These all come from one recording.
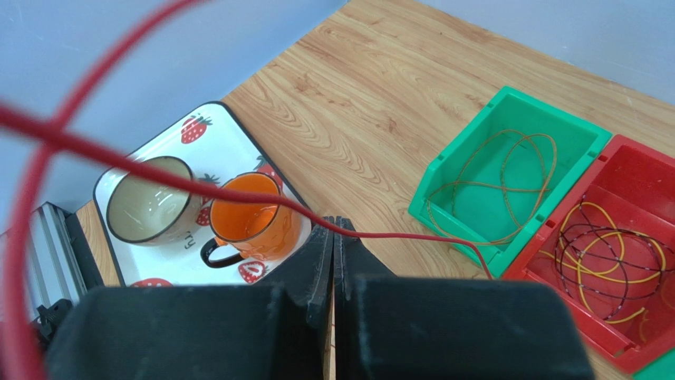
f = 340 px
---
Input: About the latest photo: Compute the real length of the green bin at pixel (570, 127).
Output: 176 millimeters
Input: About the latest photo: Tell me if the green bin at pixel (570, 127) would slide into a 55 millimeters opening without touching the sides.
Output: No
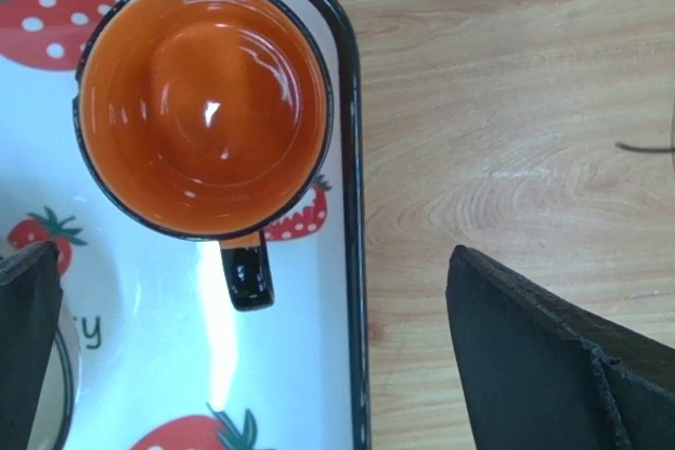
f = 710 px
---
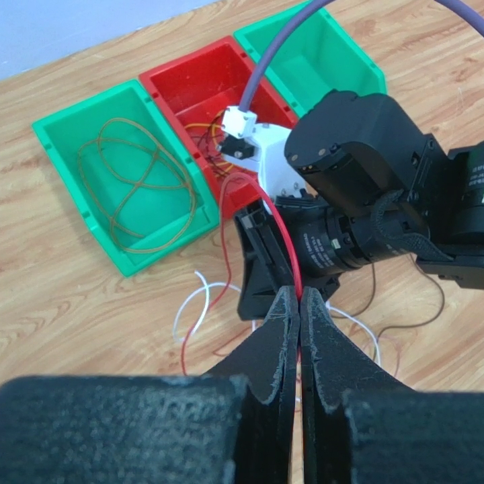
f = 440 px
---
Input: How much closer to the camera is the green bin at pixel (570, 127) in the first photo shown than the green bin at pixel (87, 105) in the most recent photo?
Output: 103 millimeters
